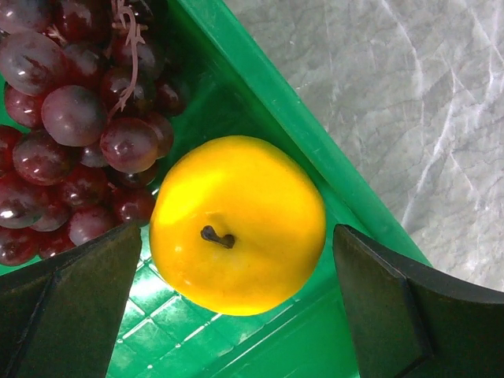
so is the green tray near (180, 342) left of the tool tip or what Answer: yes
